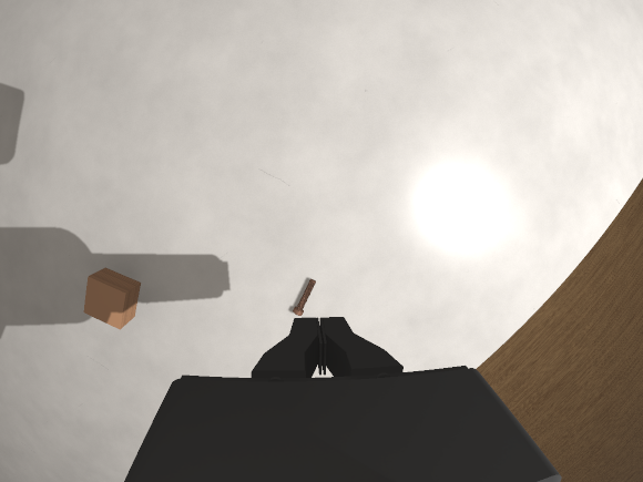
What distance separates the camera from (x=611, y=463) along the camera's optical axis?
4.570 feet

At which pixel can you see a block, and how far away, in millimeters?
(111, 297), 229 millimeters

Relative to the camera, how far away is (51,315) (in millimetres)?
258

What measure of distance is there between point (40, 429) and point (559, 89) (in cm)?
64.7

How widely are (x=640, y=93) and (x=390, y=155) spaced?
30.0 cm

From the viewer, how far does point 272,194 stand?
0.25m

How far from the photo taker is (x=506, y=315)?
0.28 m

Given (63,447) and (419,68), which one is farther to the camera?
(63,447)

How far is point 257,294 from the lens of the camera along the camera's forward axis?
261mm

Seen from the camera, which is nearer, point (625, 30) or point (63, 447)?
point (625, 30)

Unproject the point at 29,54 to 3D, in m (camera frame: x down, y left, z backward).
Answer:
(-0.170, 0.265, -0.212)

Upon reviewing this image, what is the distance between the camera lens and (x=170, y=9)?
21.6 cm

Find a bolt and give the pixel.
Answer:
[304,298]

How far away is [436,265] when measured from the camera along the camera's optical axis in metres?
0.26

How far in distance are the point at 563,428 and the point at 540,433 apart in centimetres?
15.6

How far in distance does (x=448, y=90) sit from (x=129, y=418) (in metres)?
0.41

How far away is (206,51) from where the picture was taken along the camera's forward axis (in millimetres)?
226

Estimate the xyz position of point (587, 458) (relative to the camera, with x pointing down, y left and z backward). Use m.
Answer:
(1.231, -1.520, -1.344)
